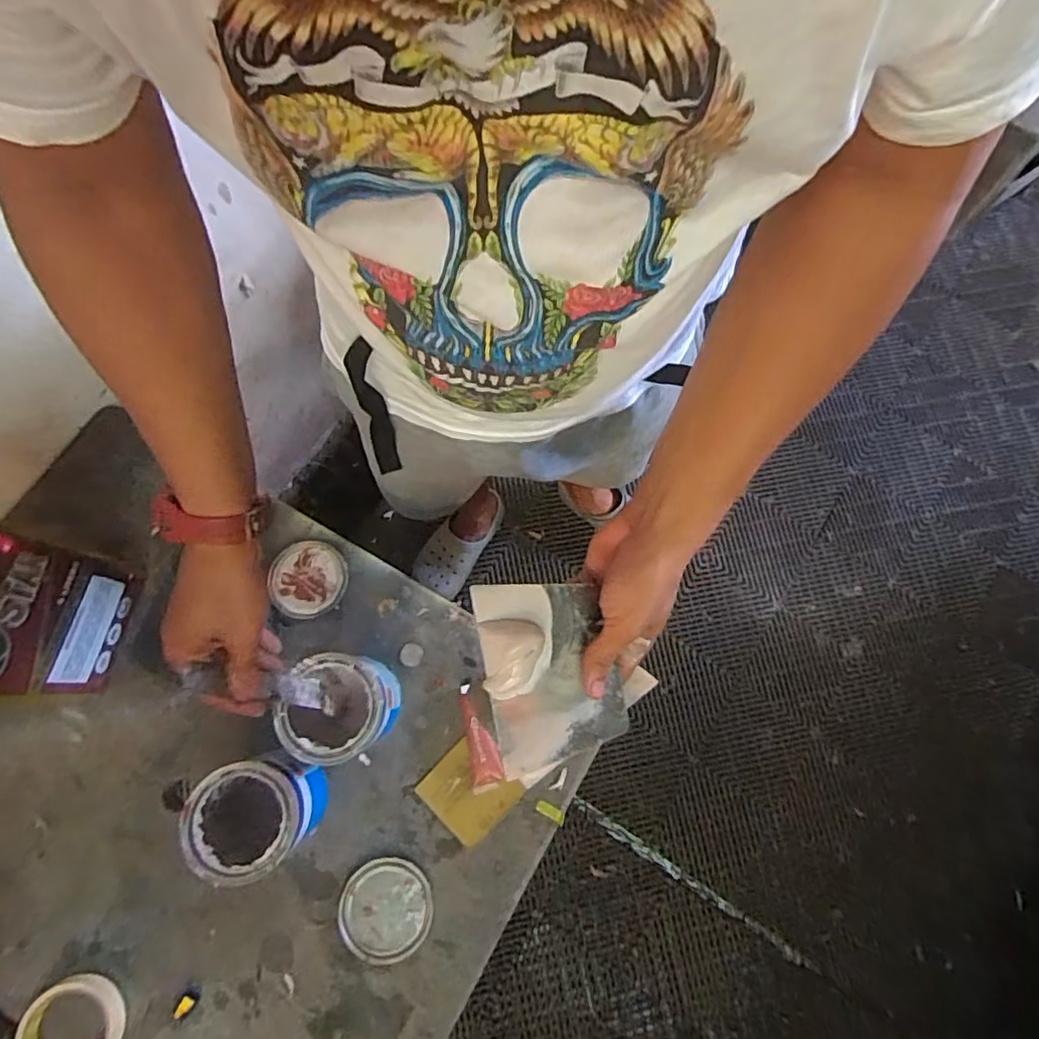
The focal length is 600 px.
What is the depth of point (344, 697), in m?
0.607
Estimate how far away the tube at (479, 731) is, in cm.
69.7
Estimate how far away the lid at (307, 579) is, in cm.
75.0
